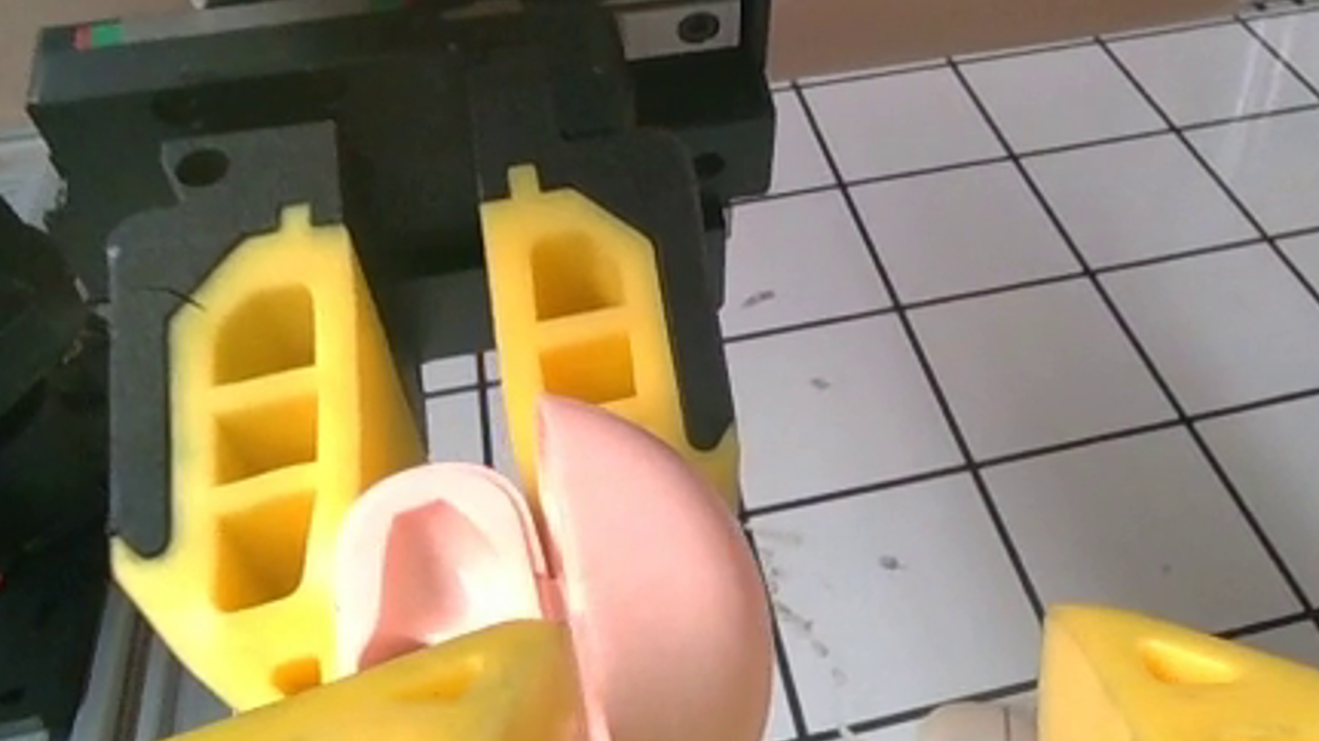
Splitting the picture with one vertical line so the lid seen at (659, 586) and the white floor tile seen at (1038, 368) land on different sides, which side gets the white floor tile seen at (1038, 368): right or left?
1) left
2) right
2

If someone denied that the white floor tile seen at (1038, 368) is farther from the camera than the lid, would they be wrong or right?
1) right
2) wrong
2

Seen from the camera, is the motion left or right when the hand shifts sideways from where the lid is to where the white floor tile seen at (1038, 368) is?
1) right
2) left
1

